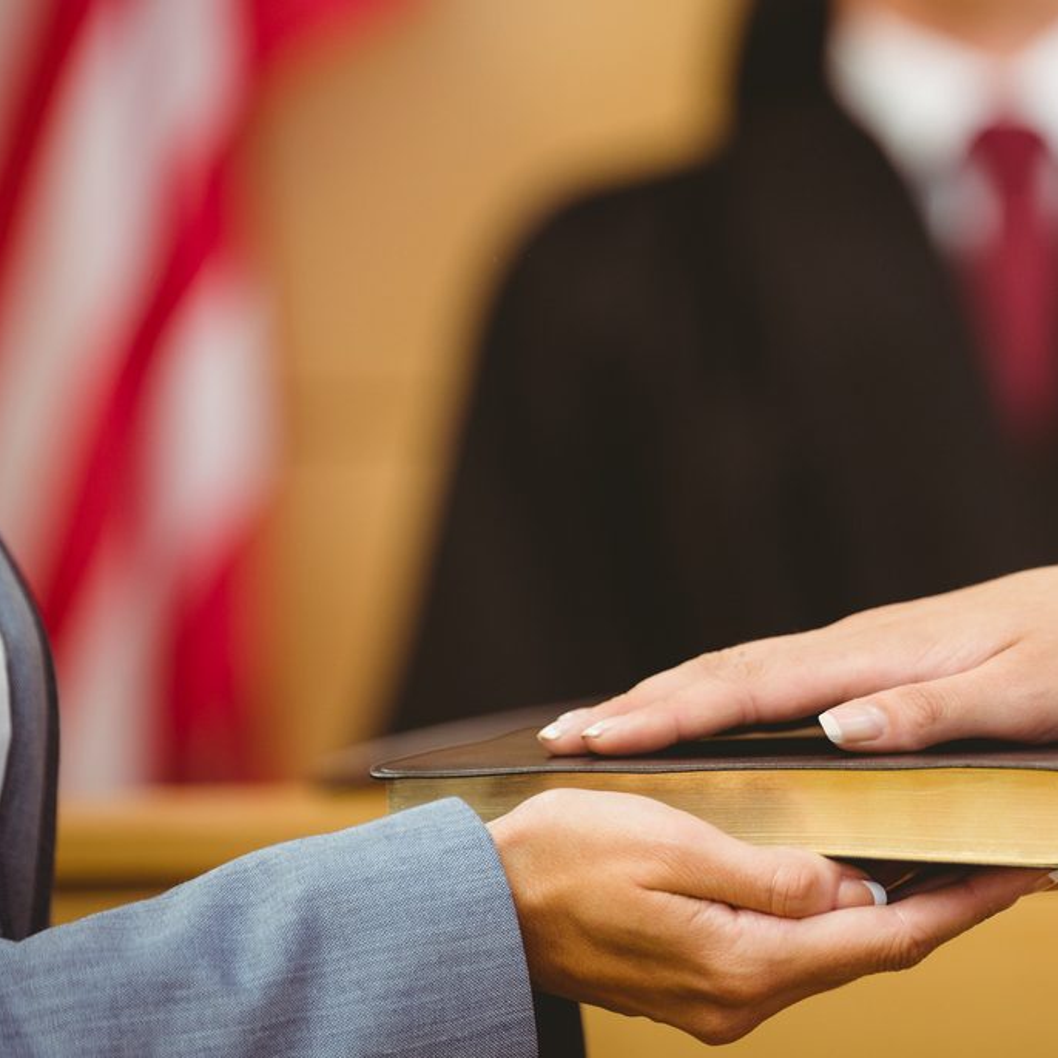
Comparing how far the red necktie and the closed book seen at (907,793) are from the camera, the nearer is the closed book.
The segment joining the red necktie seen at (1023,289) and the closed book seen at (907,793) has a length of 886 mm.
